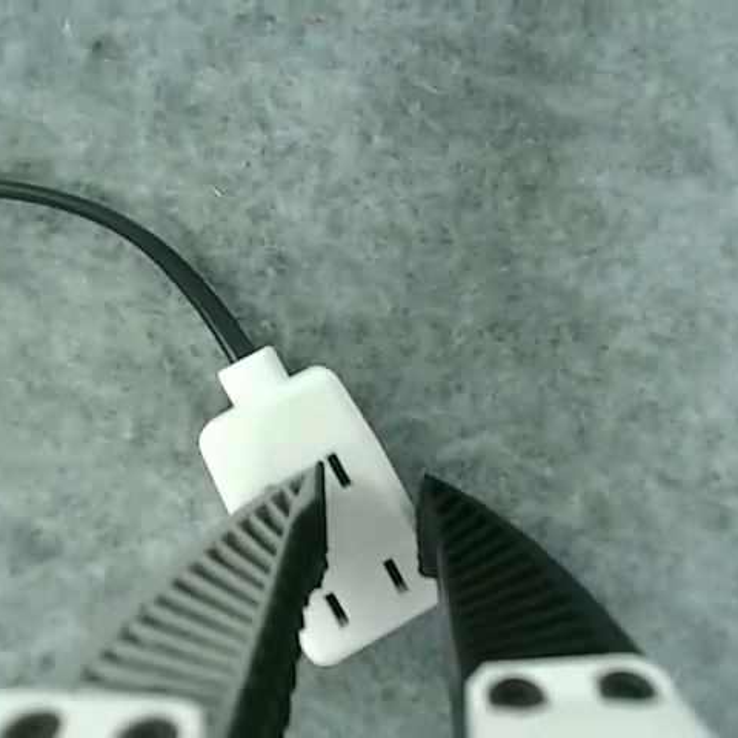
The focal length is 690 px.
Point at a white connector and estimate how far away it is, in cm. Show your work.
Location: (288, 423)
Edge pixels: (241, 360), (387, 632)
Size in pixels = sqrt((387 - 241)^2 + (632 - 360)^2) = 309 px
Physical size: about 5.7 cm
Depth = focal length * physical size / size in pixels = 690 * 5.7 / 309 = 12.7 cm
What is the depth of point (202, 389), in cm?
13.7
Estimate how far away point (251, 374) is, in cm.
12.9
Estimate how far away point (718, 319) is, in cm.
15.4
